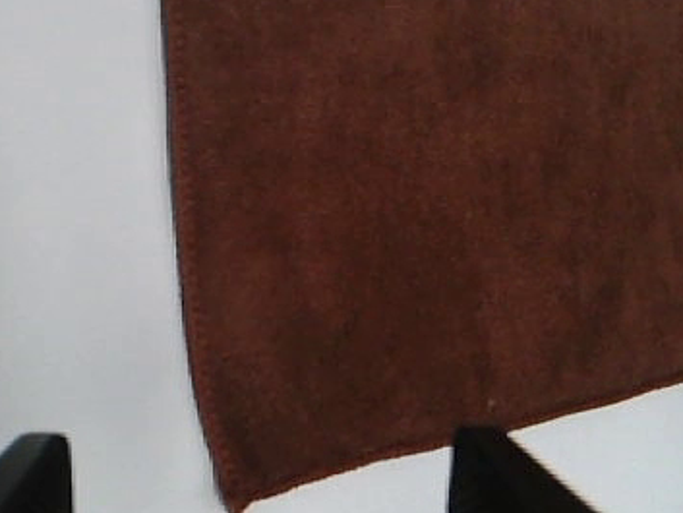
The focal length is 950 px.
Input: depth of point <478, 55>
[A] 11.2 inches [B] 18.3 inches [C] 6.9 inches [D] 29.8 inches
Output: A
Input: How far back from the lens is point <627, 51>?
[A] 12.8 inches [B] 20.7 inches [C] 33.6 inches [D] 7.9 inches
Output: A
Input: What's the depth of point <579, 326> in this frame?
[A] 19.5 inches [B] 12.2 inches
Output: B
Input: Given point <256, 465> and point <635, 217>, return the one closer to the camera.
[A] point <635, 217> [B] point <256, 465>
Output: B
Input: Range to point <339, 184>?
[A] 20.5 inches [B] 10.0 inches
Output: B
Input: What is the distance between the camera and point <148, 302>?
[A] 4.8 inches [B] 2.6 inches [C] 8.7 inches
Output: C
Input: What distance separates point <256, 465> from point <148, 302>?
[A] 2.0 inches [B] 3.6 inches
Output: A
